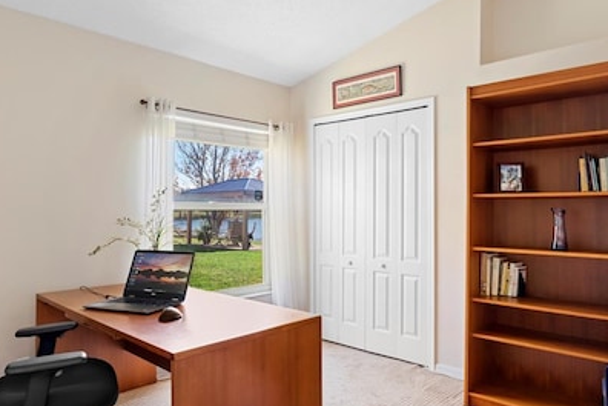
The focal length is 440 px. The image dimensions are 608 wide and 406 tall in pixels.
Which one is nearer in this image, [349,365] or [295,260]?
[349,365]

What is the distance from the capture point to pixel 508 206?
3.16 metres

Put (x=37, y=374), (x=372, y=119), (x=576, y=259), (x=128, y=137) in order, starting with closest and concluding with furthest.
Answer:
1. (x=37, y=374)
2. (x=576, y=259)
3. (x=128, y=137)
4. (x=372, y=119)

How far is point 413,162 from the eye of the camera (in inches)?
145

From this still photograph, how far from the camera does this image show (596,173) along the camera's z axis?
2.60 metres

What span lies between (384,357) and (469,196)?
171 centimetres

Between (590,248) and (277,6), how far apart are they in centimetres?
269

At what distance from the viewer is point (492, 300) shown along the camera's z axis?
2868mm

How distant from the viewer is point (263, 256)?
4.41 meters

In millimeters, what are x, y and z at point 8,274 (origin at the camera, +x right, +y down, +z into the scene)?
(-1833, 447, 2794)

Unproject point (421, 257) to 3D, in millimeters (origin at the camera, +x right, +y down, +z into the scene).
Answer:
(967, 449, 3605)

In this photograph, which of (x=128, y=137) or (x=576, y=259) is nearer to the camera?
(x=576, y=259)

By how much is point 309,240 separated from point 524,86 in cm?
249

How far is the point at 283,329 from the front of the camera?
78.9 inches

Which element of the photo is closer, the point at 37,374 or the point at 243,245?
the point at 37,374

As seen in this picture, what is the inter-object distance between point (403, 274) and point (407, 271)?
5 centimetres

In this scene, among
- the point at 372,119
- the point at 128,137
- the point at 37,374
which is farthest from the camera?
the point at 372,119

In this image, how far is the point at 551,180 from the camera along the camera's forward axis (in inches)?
116

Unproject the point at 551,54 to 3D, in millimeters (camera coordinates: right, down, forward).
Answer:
(1628, -967, 2903)

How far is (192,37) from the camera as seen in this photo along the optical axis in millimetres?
3505

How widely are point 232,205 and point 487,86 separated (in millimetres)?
2388

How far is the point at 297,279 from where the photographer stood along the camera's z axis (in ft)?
14.7

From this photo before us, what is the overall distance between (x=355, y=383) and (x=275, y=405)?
4.92ft
